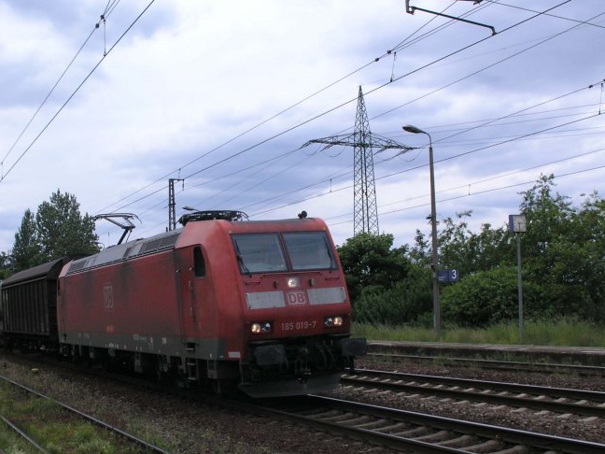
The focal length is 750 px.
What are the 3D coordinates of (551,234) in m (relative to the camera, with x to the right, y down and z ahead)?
(10.39, 0.36, 32.00)

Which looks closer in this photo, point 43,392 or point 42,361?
point 43,392

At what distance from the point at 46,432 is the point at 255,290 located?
3.66m

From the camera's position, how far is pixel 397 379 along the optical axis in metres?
15.6

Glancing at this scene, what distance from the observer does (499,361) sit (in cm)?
1759

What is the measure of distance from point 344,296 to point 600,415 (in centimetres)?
411

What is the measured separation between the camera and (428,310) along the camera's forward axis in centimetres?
3049

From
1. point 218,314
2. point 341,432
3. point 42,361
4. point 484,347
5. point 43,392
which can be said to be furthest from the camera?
point 42,361

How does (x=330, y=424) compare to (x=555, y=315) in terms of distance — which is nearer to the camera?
(x=330, y=424)

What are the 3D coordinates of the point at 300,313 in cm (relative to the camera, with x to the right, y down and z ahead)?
(-4, 132, 1143)

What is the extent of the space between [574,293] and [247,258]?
68.8 ft

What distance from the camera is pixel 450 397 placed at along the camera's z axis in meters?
12.4

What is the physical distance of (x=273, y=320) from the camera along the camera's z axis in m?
11.1

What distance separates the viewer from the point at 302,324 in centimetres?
1143

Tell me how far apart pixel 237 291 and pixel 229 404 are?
2397 millimetres

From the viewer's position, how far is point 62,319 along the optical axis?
68.7 feet

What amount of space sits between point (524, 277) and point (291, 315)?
20617 mm

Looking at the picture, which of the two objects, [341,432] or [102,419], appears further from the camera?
[102,419]

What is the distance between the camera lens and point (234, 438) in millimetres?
9706

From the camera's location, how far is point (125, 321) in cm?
1538

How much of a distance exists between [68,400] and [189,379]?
3076 millimetres

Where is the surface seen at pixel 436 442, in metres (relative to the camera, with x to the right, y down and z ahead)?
(1.55, 2.49, 8.63)

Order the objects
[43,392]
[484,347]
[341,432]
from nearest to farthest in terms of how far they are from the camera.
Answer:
[341,432] < [43,392] < [484,347]
